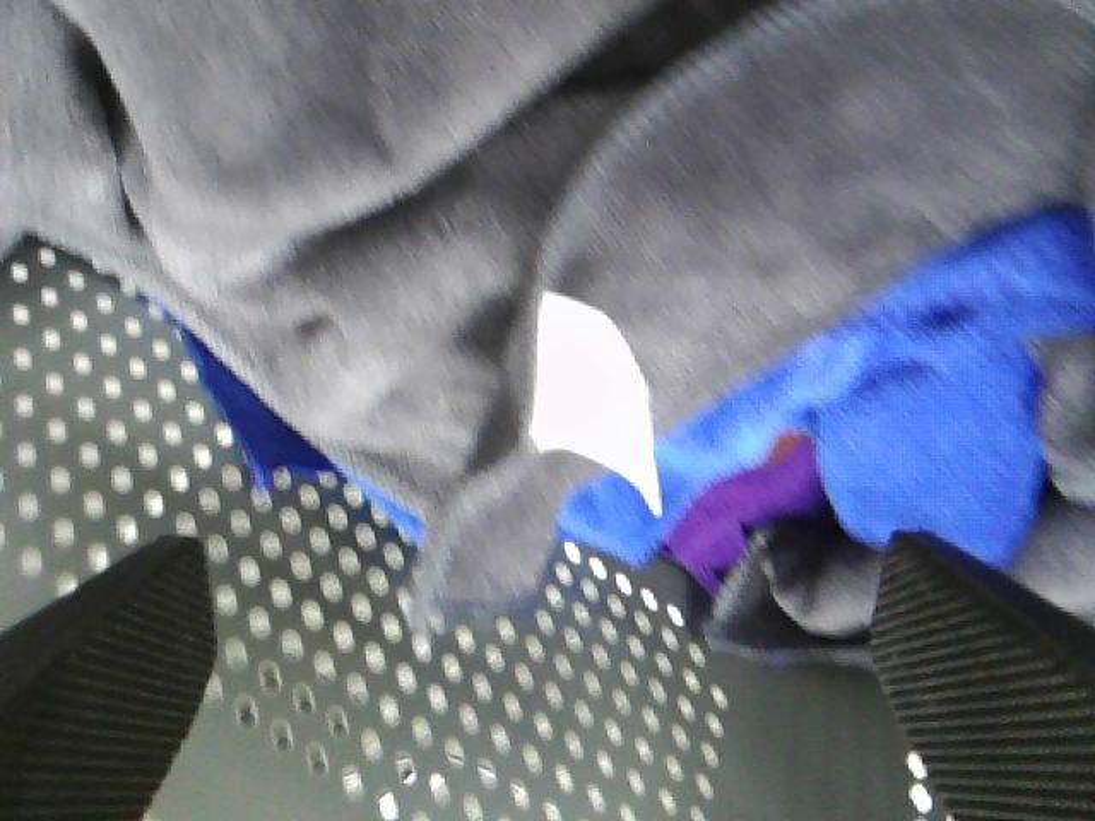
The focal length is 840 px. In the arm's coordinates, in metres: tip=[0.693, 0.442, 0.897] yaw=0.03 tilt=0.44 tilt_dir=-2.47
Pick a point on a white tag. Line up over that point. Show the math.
White tag: pixel (589, 392)
Where the gripper would land: (668, 324)
Offset right in the image ≈ -0.010 m
Offset up in the image ≈ -0.006 m
Image right, in the arm's axes = (cos(yaw), sin(yaw)) = (cos(0.03), sin(0.03)) = (1.000, 0.030)
Image up, in the arm's axes = (-sin(yaw), cos(yaw)) = (-0.030, 1.000)
Move = offset right × image right + offset up × image up = -0.010 × (1.000, 0.030) + (-0.006) × (-0.030, 1.000) = (-0.010, -0.006) m
New position = tip + move = (0.693, 0.442) + (-0.010, -0.006) = (0.683, 0.436) m
Distance to move = √((-0.010)² + (-0.006)²) = 0.012 m
Lined up before moving (within 0.02 m)? 0.012 < 0.02, so yes
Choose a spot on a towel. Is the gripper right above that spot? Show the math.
Towel: pixel (344, 257)
Where the gripper would land: (668, 324)
Offset right in the image ≈ -0.068 m
Offset up in the image ≈ 0.010 m
Image right, in the arm's axes = (cos(yaw), sin(yaw)) = (cos(0.03), sin(0.03)) = (1.000, 0.030)
Image up, in the arm's axes = (-sin(yaw), cos(yaw)) = (-0.030, 1.000)
Move = offset right × image right + offset up × image up = -0.068 × (1.000, 0.030) + 0.010 × (-0.030, 1.000) = (-0.068, 0.008) m
New position = tip + move = (0.693, 0.442) + (-0.068, 0.008) = (0.625, 0.450) m
Distance to move = √((-0.068)² + 0.008²) = 0.068 m
Lined up (within 0.02 m)? 0.068 ≥ 0.02, so no
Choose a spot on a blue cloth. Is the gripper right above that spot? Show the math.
Blue cloth: pixel (907, 428)
Where the gripper would land: (668, 324)
Offset right in the image ≈ 0.055 m
Offset up in the image ≈ -0.029 m
Image right, in the arm's axes = (cos(yaw), sin(yaw)) = (cos(0.03), sin(0.03)) = (1.000, 0.030)
Image up, in the arm's axes = (-sin(yaw), cos(yaw)) = (-0.030, 1.000)
Move = offset right × image right + offset up × image up = 0.055 × (1.000, 0.030) + (-0.029) × (-0.030, 1.000) = (0.056, -0.027) m
New position = tip + move = (0.693, 0.442) + (0.056, -0.027) = (0.749, 0.415) m
Distance to move = √(0.056² + (-0.027)²) = 0.062 m
Lined up (within 0.02 m)? 0.062 ≥ 0.02, so no
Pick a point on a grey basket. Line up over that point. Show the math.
Grey basket: pixel (344, 669)
Where the gripper would land: (668, 324)
Offset right in the image ≈ -0.074 m
Offset up in the image ≈ -0.115 m
Image right, in the arm's axes = (cos(yaw), sin(yaw)) = (cos(0.03), sin(0.03)) = (1.000, 0.030)
Image up, in the arm's axes = (-sin(yaw), cos(yaw)) = (-0.030, 1.000)
Move = offset right × image right + offset up × image up = -0.074 × (1.000, 0.030) + (-0.115) × (-0.030, 1.000) = (-0.071, -0.117) m
New position = tip + move = (0.693, 0.442) + (-0.071, -0.117) = (0.622, 0.325) m
Distance to move = √((-0.071)² + (-0.117)²) = 0.137 m
Lined up before moving (within 0.02 m)? 0.137 ≥ 0.02, so no
